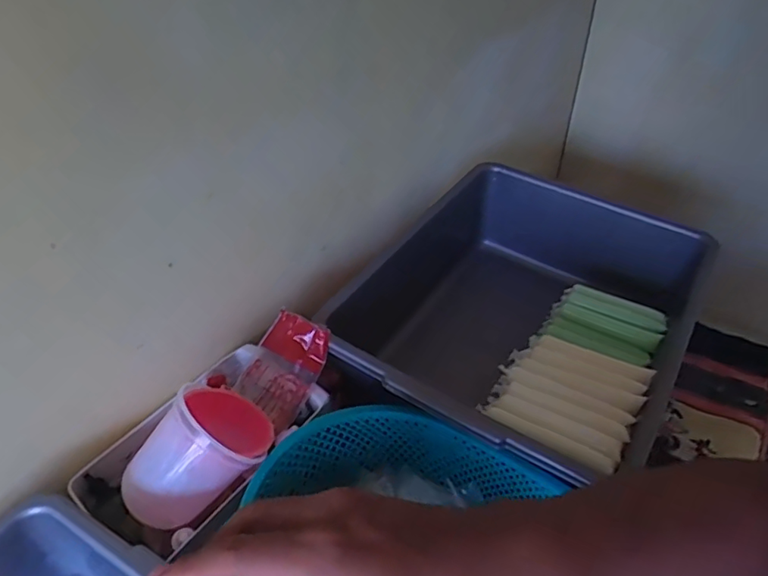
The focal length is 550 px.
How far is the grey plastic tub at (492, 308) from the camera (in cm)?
61.7
